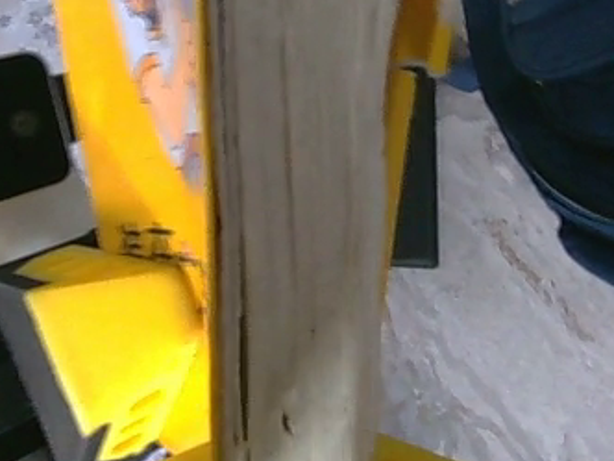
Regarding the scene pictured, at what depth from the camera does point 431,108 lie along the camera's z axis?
0.564 metres

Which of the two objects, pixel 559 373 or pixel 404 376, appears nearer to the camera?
pixel 559 373

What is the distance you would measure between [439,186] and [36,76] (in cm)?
39.7

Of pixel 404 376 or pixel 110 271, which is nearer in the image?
pixel 110 271

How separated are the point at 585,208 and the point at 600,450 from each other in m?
0.162

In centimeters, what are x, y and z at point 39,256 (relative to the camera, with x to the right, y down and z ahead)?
(-7.2, 0.7, 19.4)

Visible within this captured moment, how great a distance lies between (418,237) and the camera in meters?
0.564

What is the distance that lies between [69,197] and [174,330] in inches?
3.44

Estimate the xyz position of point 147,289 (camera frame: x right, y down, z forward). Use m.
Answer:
(-0.034, 0.013, 0.155)

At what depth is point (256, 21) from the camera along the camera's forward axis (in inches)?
1.91

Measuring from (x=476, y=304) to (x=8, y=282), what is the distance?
1.289ft

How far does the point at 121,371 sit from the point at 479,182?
0.395 meters

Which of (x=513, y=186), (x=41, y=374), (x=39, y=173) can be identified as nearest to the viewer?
(x=41, y=374)

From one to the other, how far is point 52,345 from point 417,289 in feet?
1.526

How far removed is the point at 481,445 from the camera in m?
0.508

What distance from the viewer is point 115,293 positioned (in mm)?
156

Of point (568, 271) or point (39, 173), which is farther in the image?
point (568, 271)

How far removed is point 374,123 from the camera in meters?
0.059

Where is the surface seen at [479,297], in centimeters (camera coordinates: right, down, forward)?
(12.1, 4.6, 51.2)

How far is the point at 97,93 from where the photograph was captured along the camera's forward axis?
0.522ft

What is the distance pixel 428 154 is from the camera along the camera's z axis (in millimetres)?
562

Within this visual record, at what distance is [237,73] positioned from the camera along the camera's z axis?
0.159 ft

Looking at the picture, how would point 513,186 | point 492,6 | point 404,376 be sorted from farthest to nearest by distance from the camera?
point 404,376 > point 513,186 > point 492,6
